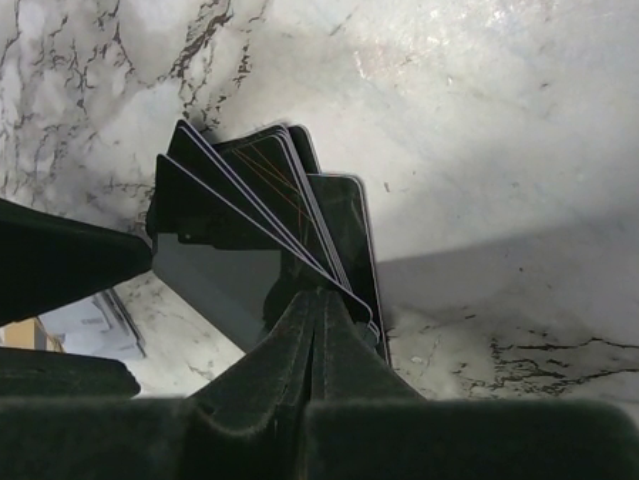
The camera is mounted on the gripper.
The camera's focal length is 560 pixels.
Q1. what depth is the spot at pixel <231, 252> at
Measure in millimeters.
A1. 175

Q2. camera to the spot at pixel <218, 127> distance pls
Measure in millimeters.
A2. 164

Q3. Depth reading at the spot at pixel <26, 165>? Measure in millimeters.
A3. 263

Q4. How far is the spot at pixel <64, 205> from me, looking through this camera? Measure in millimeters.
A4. 253

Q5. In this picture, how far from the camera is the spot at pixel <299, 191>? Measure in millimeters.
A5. 147

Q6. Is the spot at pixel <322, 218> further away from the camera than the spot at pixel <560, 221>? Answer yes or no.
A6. Yes.

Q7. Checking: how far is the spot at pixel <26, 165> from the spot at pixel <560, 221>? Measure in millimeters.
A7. 242

